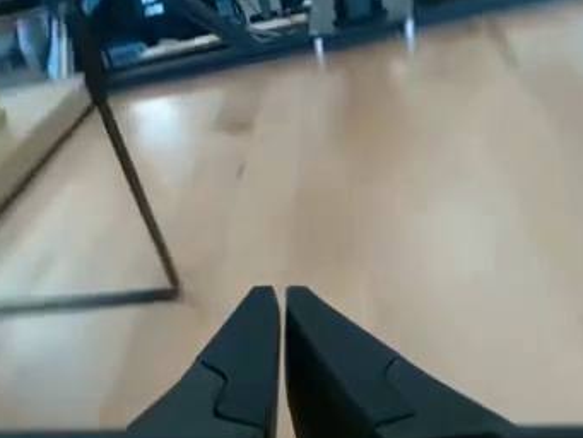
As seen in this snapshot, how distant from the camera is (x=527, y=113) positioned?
45.1 centimetres

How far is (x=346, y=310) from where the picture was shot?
0.309 m

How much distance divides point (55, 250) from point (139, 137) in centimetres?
19.9

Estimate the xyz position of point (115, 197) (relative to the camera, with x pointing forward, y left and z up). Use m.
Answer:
(0.481, 0.157, 0.019)

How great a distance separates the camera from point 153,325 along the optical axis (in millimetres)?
329

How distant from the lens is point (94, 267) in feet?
1.296

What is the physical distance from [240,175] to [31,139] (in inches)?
10.11

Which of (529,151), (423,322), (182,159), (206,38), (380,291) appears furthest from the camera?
(206,38)

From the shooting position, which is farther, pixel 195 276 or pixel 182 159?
pixel 182 159

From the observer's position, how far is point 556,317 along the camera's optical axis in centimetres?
27.8

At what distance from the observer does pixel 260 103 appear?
592 millimetres

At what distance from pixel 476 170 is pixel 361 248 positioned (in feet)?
0.361

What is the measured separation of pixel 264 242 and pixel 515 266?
15.5 cm

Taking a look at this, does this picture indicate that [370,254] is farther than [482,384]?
Yes

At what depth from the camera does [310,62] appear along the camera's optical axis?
668mm

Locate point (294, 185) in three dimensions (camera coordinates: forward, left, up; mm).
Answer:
(432, -2, 26)

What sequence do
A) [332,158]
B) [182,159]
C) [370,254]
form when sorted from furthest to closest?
1. [182,159]
2. [332,158]
3. [370,254]

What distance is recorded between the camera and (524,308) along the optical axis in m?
0.286

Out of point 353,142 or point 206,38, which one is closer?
point 353,142

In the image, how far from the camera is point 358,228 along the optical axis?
37.1cm

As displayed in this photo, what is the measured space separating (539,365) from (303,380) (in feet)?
0.664

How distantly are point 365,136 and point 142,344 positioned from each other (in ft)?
0.862

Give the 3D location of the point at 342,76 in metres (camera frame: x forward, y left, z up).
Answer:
(0.607, -0.054, 0.153)
